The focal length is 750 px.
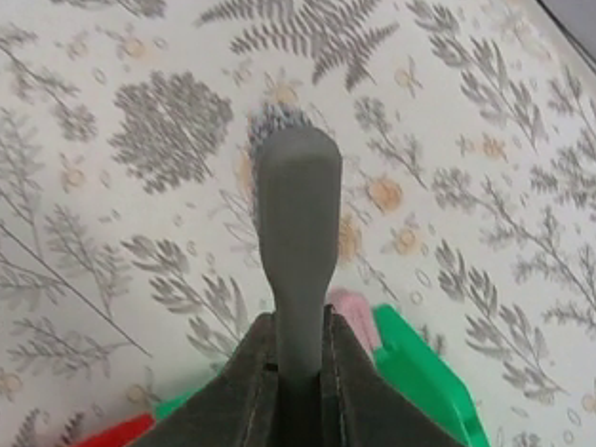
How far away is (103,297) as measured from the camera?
356 mm

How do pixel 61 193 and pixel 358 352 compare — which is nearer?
pixel 358 352

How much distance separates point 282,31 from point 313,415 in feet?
1.023

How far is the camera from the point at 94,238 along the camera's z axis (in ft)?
1.177

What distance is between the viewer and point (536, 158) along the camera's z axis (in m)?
0.423

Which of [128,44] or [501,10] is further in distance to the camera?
[501,10]

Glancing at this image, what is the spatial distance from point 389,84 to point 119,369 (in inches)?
8.04

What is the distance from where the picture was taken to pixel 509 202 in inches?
16.34

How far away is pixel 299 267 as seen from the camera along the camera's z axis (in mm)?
99

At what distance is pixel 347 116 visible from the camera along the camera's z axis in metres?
0.398

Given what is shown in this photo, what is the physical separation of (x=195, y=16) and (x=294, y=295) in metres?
0.310

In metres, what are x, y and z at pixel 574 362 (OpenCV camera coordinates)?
(0.154, 0.077, 0.412)

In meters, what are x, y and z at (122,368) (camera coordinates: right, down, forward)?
(-0.083, 0.069, 0.354)

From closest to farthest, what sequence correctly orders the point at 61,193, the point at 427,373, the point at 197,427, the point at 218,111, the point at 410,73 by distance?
the point at 197,427 < the point at 427,373 < the point at 61,193 < the point at 218,111 < the point at 410,73

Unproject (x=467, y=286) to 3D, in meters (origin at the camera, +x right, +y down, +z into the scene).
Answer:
(0.091, 0.034, 0.402)

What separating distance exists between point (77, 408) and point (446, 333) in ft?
0.623

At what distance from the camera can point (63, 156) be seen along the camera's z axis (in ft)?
1.182

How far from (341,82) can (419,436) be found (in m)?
0.330

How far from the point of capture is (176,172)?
0.372 m

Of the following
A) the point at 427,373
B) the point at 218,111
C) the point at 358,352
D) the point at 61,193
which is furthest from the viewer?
the point at 218,111

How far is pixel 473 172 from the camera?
0.412 meters

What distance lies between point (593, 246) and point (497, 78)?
0.110 metres

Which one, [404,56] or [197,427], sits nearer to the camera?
[197,427]
